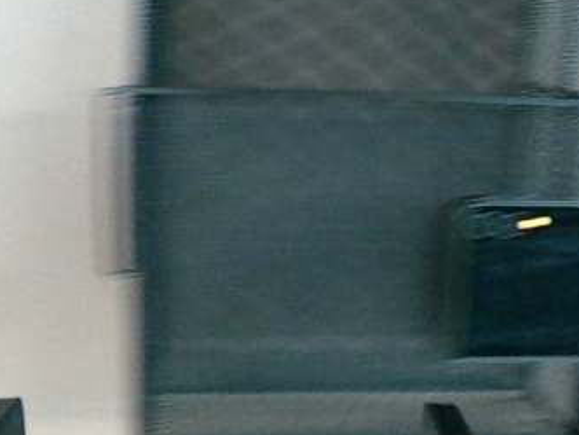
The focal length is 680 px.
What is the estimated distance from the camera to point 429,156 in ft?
1.483

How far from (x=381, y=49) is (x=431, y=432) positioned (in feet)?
1.091

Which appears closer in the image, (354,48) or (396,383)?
(354,48)

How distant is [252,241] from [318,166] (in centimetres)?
6.7

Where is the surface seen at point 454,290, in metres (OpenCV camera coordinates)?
(0.083, 0.036, 0.344)

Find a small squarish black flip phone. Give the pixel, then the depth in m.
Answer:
(531,278), 0.342 m

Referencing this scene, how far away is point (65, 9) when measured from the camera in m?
0.408

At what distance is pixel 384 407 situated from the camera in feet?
1.346

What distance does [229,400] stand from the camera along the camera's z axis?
40.8cm

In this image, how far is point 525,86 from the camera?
0.451 metres

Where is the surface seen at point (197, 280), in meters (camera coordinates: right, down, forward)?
(-0.062, 0.042, 0.456)

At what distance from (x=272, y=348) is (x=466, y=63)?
23.4 cm

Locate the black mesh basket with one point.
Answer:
(170, 278)

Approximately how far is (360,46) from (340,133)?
58mm

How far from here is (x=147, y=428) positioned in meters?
0.345

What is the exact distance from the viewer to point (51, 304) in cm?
45.9

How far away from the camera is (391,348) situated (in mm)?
486

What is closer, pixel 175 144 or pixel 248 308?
pixel 175 144
